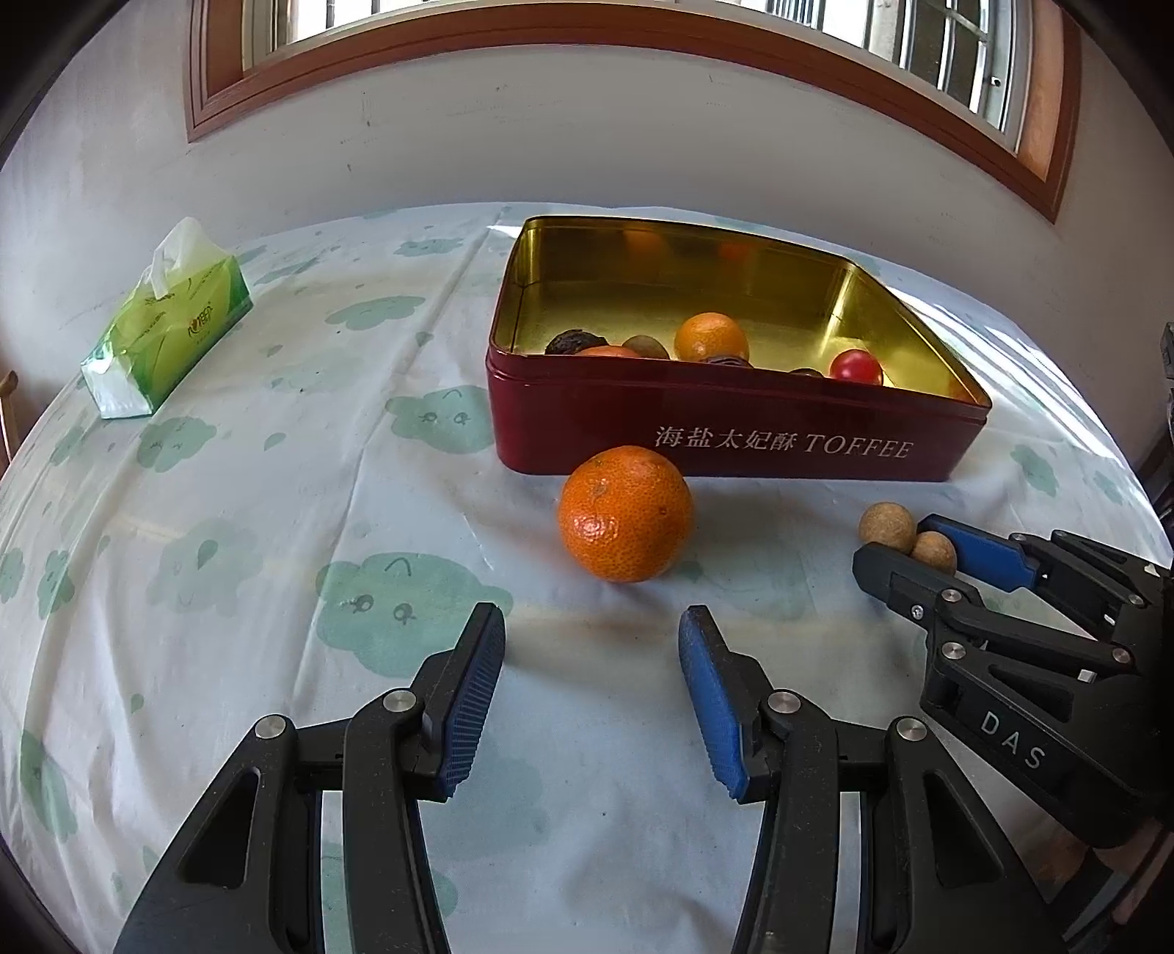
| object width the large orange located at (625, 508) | 4.0 cm |
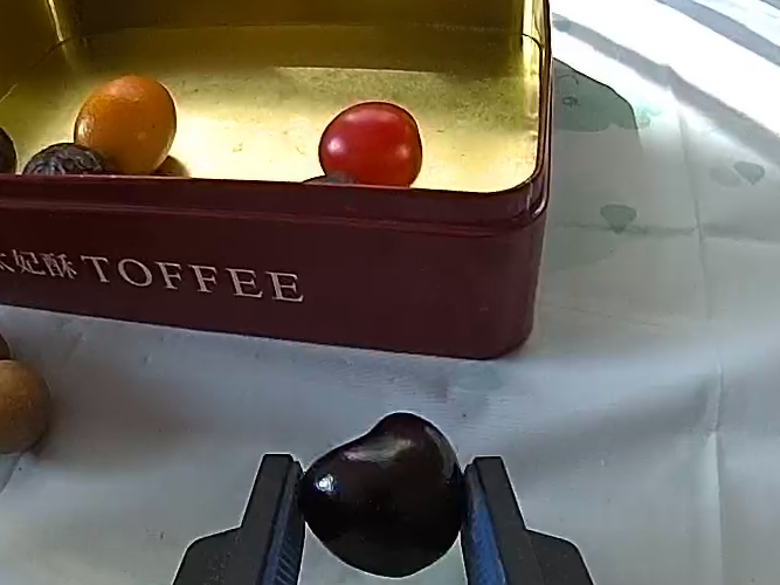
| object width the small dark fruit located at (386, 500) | 2.6 cm |
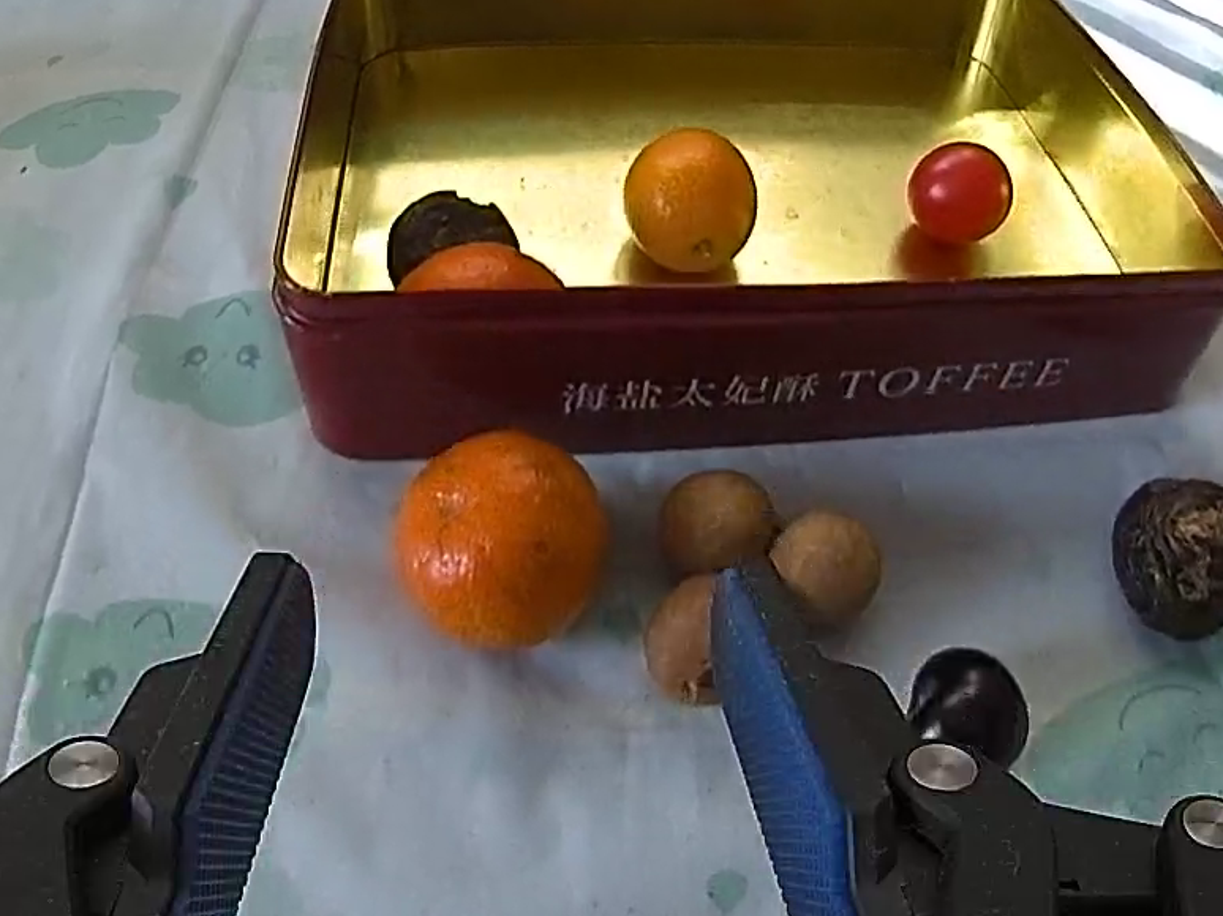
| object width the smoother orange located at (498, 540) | 4.0 cm |
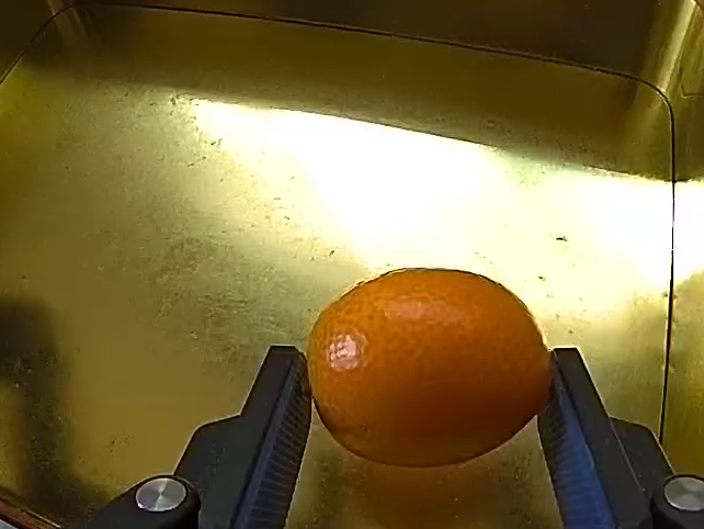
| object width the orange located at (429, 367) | 3.8 cm |
